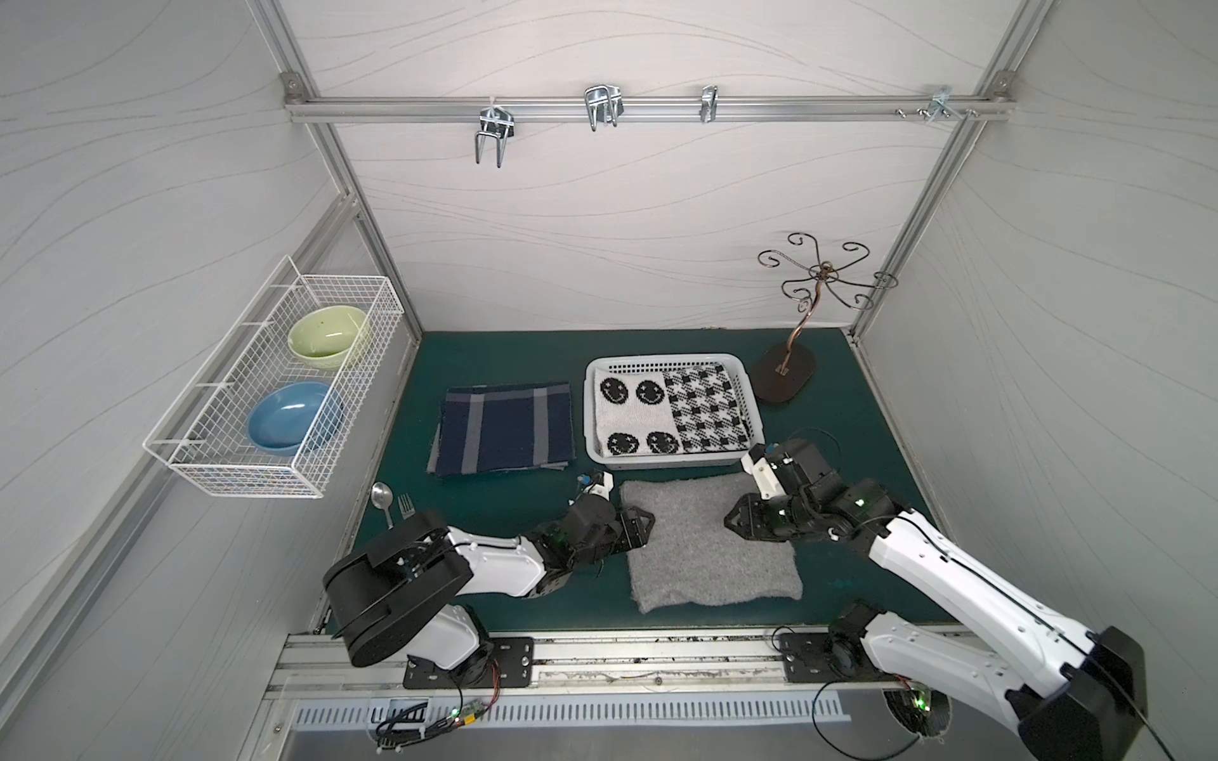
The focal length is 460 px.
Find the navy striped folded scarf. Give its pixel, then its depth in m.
(480, 428), 1.013 m
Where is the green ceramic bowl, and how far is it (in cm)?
(323, 337), 74.6 cm
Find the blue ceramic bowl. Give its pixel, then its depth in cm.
(288, 418), 66.9 cm
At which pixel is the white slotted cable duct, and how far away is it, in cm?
(747, 705), 71.6 cm
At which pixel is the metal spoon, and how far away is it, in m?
(382, 494), 0.919 m
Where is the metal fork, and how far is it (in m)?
(406, 507), 0.919 m
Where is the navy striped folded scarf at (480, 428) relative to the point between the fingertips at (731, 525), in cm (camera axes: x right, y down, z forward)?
-49.3, -13.5, 23.3
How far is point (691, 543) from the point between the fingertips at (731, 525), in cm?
9.9
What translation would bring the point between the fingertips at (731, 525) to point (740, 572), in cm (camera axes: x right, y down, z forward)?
2.3, 9.3, 3.0
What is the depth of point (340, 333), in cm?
74.9
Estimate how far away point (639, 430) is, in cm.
92.1
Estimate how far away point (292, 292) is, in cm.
74.5
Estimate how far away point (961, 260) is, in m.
0.906
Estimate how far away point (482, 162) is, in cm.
75.3
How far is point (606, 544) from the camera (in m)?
0.761
